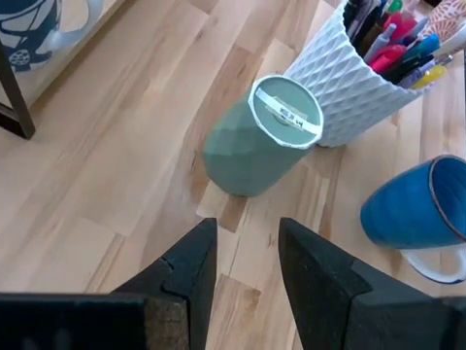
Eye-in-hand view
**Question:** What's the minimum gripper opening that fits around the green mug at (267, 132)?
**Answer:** 7.0 cm

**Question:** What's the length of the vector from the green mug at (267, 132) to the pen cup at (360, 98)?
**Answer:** 12.2 cm

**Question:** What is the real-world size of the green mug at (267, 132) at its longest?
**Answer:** 12.1 cm

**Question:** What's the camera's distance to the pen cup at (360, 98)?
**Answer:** 30.0 cm

